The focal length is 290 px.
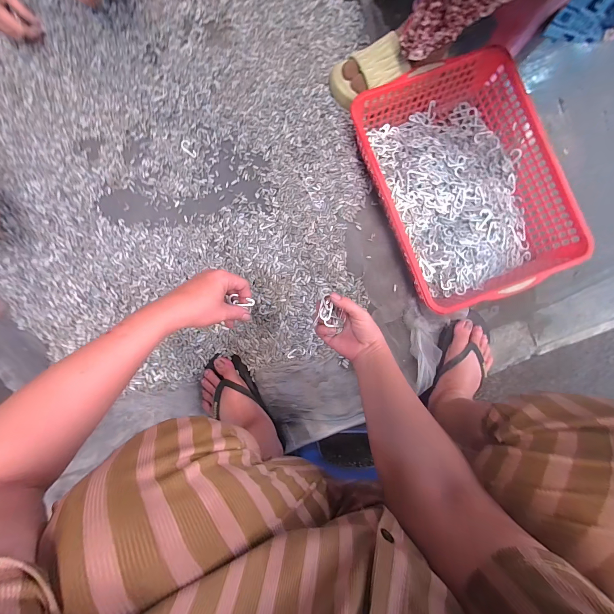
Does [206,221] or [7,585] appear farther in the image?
[206,221]

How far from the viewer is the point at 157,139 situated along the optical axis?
595 millimetres

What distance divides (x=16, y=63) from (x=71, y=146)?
0.200 m

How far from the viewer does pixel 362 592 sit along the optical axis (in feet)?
0.620

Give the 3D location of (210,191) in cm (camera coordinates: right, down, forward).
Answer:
(-19.7, -23.6, 59.5)

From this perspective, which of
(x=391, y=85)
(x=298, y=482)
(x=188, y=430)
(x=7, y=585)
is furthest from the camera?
(x=391, y=85)

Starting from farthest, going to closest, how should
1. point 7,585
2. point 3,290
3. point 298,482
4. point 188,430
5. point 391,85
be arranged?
point 3,290 > point 391,85 > point 298,482 > point 188,430 > point 7,585

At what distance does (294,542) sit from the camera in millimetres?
224

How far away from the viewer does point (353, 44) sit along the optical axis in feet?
1.960

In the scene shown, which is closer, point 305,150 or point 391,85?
point 391,85

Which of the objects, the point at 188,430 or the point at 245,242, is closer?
the point at 188,430

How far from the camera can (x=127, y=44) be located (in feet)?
1.940

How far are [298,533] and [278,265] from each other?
1.393 feet

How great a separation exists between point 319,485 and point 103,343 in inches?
11.34

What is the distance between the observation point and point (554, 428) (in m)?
0.250

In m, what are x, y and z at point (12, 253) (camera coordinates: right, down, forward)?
(-0.564, -0.103, 0.557)

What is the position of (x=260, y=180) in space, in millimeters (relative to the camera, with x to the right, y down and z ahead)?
(-96, -258, 593)

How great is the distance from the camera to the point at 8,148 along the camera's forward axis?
0.574 m

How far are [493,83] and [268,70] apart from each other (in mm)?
431

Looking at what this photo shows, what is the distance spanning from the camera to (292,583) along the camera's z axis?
202mm

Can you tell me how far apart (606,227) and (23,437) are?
0.959m

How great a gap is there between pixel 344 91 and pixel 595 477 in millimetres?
640

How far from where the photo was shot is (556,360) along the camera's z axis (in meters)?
0.703
